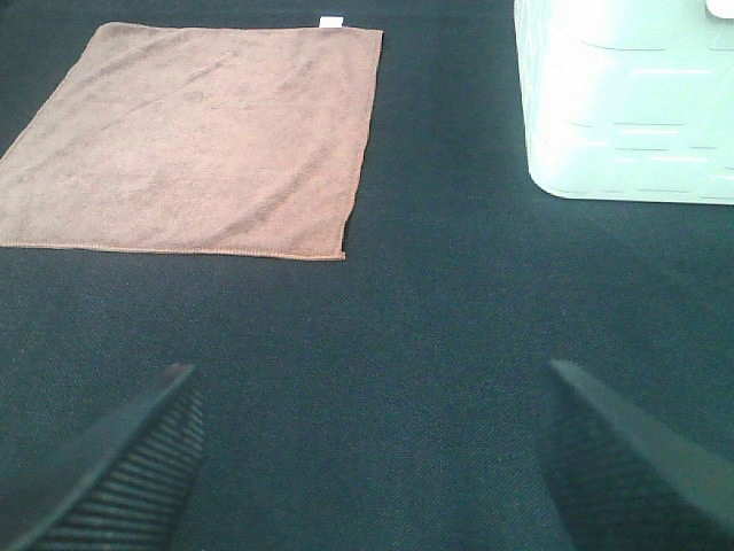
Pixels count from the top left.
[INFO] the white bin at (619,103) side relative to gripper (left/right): Right.
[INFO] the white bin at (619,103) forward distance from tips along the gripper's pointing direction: 296 millimetres.
